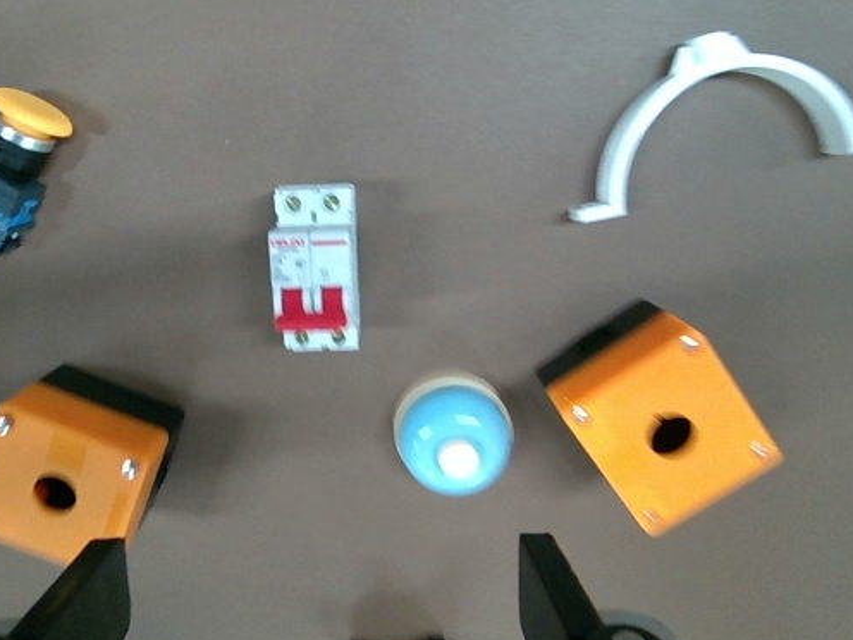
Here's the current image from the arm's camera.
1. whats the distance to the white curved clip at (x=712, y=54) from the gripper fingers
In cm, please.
about 28.7 centimeters
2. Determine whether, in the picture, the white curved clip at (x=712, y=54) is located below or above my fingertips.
above
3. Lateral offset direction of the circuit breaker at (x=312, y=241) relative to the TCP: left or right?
left
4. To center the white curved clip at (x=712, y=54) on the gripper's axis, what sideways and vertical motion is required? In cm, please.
17.4 centimeters to the right, then 15.9 centimeters up
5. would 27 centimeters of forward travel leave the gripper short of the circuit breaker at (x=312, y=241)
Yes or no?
no
